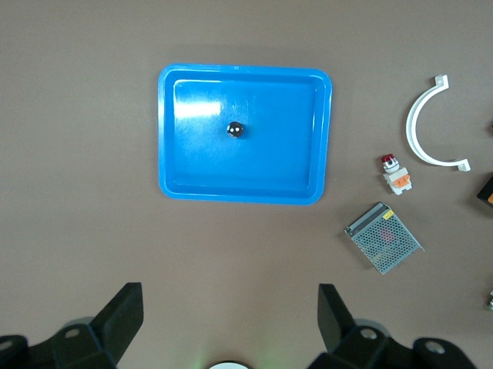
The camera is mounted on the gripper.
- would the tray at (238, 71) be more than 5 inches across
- yes
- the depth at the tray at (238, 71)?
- 566 millimeters
